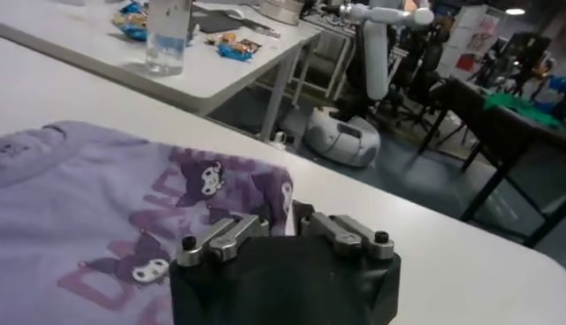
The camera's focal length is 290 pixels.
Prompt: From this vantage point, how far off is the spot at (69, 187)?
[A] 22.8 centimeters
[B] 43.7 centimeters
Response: [A]

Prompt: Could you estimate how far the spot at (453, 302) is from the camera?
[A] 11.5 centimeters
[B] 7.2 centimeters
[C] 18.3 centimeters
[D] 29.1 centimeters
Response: [D]

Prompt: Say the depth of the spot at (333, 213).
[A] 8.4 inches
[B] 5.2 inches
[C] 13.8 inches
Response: [C]

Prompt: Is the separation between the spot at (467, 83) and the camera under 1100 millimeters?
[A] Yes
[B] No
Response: [B]

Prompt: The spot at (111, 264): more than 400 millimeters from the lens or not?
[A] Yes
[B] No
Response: [B]

